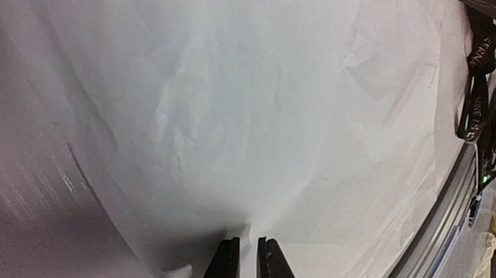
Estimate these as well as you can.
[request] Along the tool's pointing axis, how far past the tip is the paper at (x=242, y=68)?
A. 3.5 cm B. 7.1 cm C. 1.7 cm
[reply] A.
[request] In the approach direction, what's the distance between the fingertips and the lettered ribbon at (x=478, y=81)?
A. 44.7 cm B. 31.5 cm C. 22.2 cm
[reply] C.
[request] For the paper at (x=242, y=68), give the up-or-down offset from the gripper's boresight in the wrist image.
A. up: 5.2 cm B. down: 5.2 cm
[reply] A.
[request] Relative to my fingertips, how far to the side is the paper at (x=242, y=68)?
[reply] left: 0.4 cm
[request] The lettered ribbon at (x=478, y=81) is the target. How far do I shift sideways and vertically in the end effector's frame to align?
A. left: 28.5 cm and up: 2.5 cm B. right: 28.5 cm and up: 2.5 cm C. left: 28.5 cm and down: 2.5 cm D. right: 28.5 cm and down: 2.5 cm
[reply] D.
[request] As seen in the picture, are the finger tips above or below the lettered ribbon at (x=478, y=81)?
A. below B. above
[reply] A.
